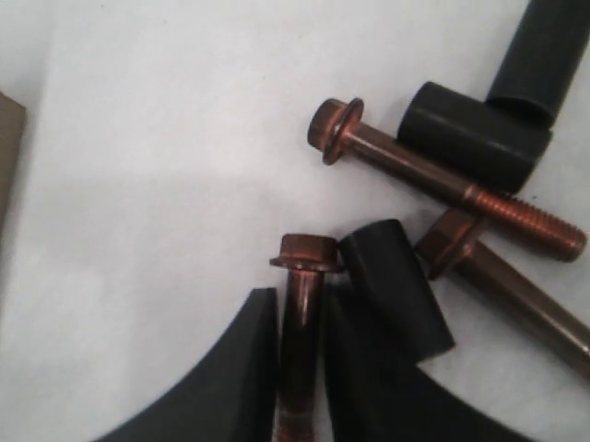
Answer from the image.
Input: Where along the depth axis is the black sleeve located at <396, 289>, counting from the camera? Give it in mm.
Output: 101 millimeters
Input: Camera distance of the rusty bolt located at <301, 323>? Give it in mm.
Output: 108 millimeters
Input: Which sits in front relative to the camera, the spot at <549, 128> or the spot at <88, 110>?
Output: The spot at <549, 128>
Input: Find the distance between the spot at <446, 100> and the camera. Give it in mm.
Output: 107 millimeters
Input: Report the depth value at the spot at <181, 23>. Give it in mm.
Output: 150 millimeters
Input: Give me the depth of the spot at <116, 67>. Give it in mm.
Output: 152 millimeters
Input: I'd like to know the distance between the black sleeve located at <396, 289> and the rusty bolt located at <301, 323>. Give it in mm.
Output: 24 millimeters
